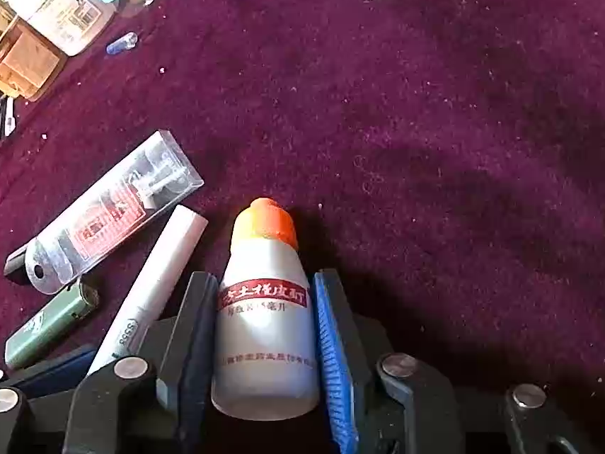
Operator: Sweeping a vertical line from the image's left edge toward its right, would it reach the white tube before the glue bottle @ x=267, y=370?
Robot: Yes.
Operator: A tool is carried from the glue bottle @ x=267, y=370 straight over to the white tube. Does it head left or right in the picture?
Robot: Left.
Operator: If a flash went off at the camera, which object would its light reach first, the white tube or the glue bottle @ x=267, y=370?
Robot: The glue bottle.
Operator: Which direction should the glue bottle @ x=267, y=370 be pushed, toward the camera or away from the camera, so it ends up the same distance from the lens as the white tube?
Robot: Away from the camera.
